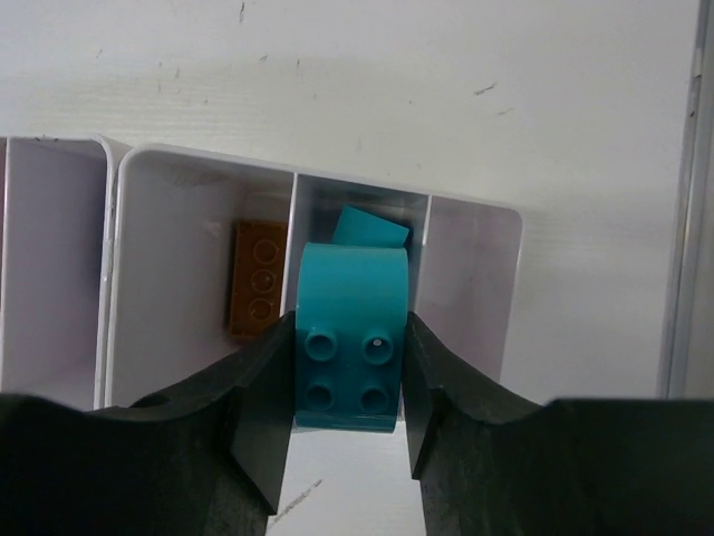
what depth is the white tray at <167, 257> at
15.7 cm
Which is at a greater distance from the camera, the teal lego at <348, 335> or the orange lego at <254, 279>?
the orange lego
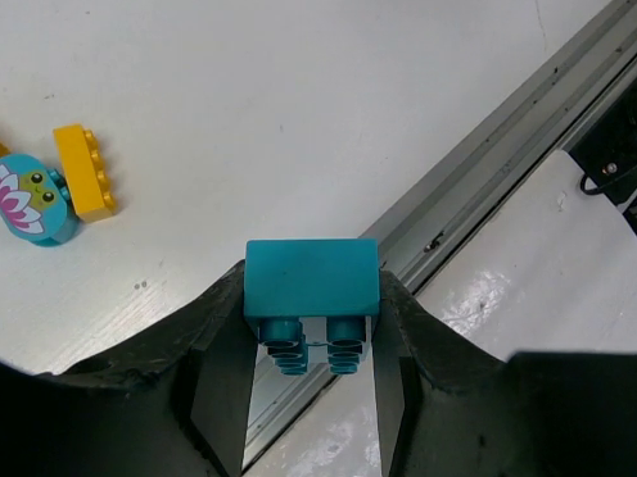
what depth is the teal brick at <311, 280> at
12.0 cm
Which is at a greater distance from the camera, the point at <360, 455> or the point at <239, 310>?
the point at <360, 455>
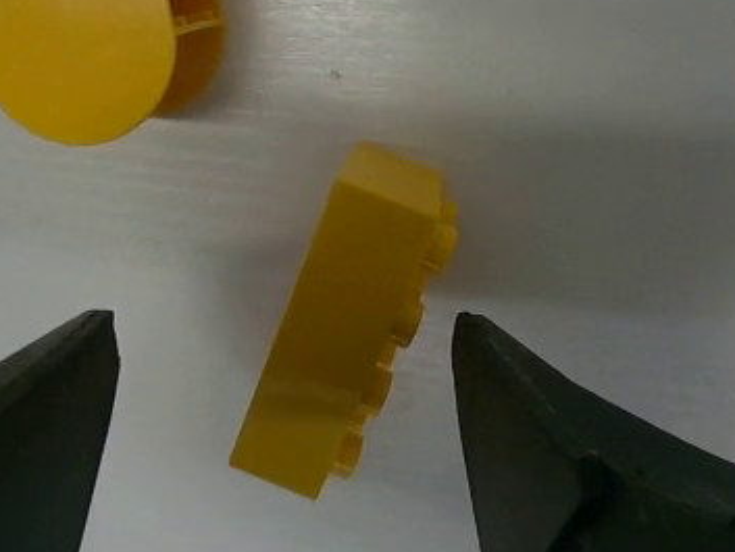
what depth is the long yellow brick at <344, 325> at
14.8 cm
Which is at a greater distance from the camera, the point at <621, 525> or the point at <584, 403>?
the point at <584, 403>
